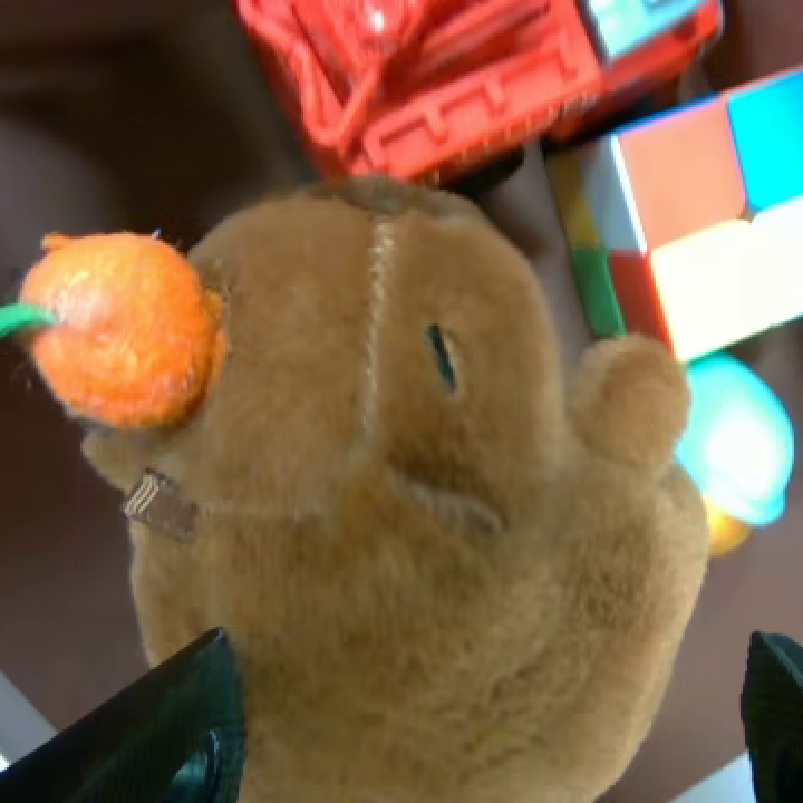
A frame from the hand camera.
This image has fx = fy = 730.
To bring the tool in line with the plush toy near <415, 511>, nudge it left.
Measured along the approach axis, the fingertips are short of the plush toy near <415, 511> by 8 millimetres.
